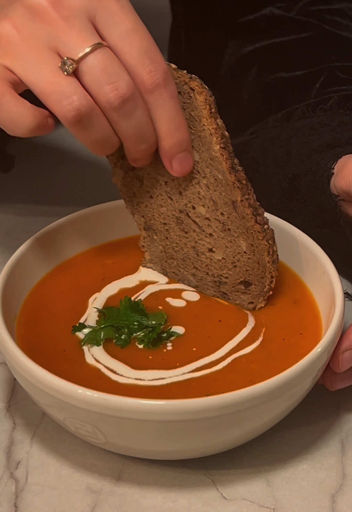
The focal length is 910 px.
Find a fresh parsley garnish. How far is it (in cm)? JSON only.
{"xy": [127, 326], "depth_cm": 40.3}
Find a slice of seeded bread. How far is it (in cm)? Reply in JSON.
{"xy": [202, 211], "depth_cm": 42.1}
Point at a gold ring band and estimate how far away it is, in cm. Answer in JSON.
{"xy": [74, 63], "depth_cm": 38.4}
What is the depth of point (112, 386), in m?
0.38
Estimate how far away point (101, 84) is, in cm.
38.3
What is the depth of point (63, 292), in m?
0.44
